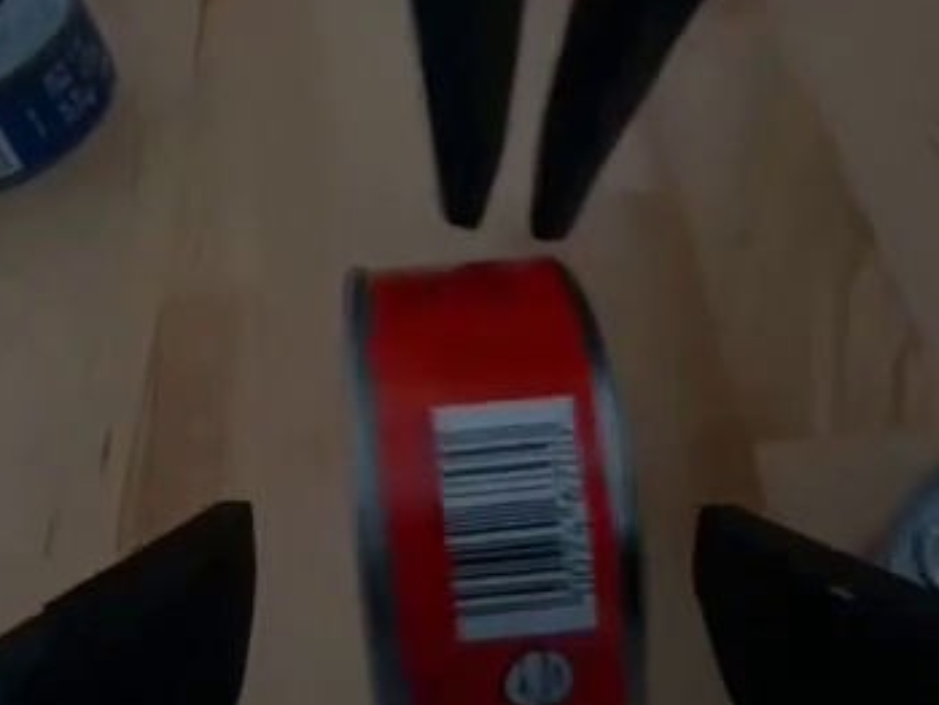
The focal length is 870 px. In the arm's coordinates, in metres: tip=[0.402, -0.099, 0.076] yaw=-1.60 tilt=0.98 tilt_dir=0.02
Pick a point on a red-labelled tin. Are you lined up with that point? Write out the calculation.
Red-labelled tin: pixel (499, 528)
Going straight down, the gripper lands at: (487, 549)
Error right in the picture ≈ 0.001 m
Error up in the picture ≈ 0.000 m
Picture right, in the arm's axes = (cos(yaw), sin(yaw)) = (cos(-1.60), sin(-1.60)) = (-0.029, -1.000)
Picture up, in the arm's axes = (-sin(yaw), cos(yaw)) = (1.000, -0.029)
Move = error right × picture right + error up × picture up = 0.001 × (-0.029, -1.000) + 0.000 × (1.000, -0.029) = (0.000, -0.001) m
Goal = tip + move = (0.402, -0.099) + (0.000, -0.001) = (0.402, -0.100) m
Distance to move = √(0.000² + (-0.001)²) = 0.001 m
Lined up (within 0.02 m)? 0.001 < 0.02, so yes
